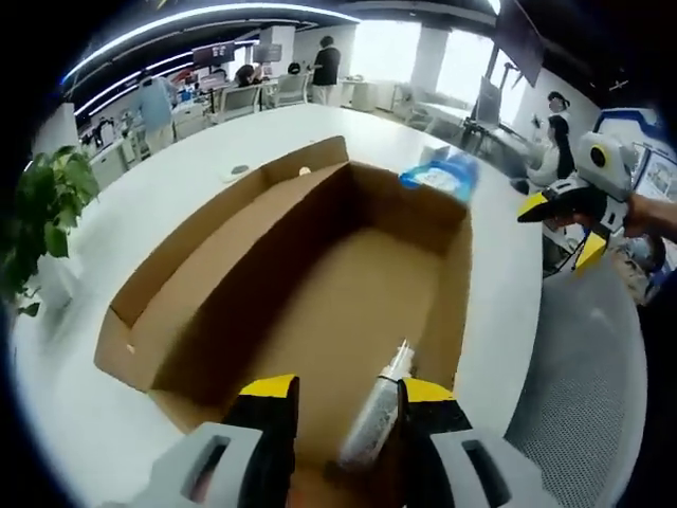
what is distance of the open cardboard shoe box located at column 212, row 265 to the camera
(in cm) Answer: 16.2 centimetres from the camera.
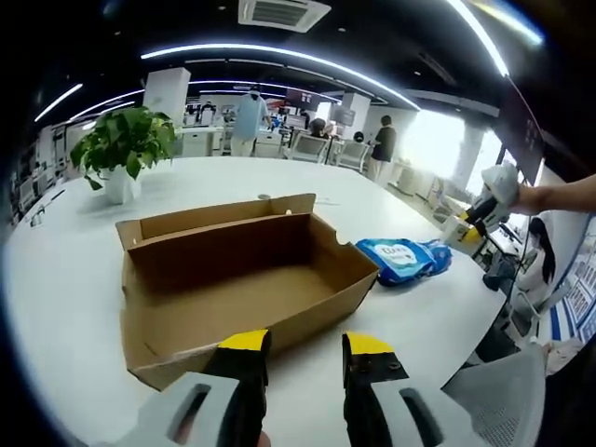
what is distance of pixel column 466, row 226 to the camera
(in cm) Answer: 30.9 centimetres from the camera.
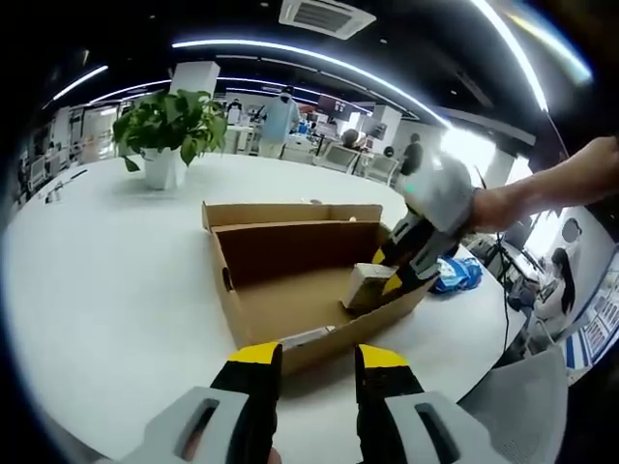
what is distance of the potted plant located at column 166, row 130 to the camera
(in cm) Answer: 31.8 centimetres from the camera.
